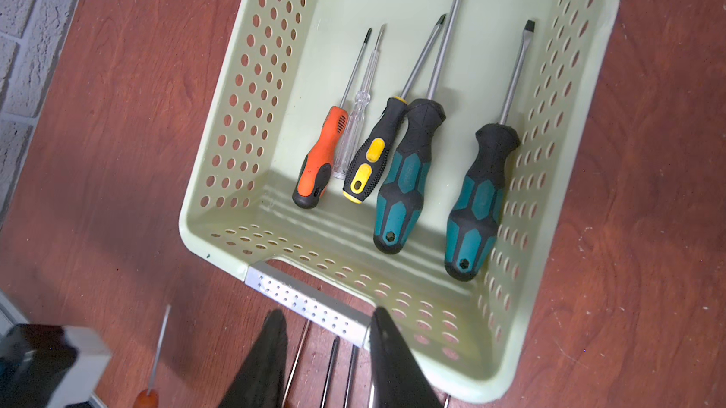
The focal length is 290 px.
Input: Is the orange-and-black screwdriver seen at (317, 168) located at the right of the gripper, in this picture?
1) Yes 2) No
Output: 2
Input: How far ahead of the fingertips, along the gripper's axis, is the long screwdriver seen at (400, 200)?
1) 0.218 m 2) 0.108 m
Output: 2
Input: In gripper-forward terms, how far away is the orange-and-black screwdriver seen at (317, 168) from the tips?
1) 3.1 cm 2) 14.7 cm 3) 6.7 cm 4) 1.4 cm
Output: 2
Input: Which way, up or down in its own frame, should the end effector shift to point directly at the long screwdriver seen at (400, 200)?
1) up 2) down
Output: 2
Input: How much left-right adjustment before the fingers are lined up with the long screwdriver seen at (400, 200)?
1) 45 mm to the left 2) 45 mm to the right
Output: 2
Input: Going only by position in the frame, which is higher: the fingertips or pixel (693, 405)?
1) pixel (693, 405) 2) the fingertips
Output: 2
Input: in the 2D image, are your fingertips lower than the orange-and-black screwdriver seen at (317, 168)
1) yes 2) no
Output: 1
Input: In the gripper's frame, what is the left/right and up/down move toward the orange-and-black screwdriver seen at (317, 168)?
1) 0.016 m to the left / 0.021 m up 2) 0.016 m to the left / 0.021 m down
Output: 2
